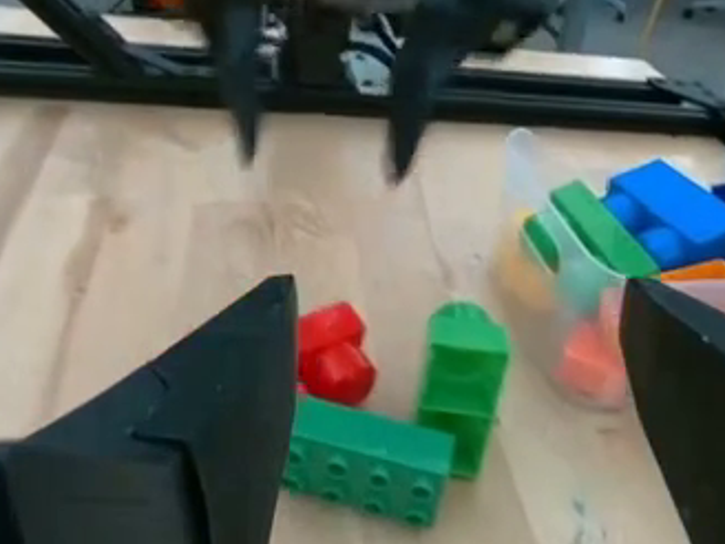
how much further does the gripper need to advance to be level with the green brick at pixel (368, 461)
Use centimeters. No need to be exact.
~11 cm
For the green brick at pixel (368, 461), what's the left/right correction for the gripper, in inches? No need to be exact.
left: 1 in
